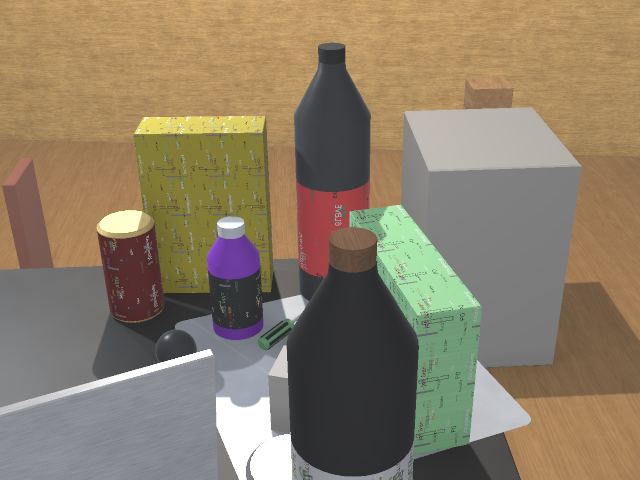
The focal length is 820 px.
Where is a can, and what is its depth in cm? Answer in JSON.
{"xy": [131, 265], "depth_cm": 94.7}
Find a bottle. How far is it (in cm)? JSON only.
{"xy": [235, 282], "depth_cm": 91.6}
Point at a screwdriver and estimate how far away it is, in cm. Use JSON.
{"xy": [276, 333], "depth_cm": 93.8}
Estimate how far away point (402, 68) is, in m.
3.74
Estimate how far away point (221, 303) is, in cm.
93.3
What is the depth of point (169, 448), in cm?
60.0
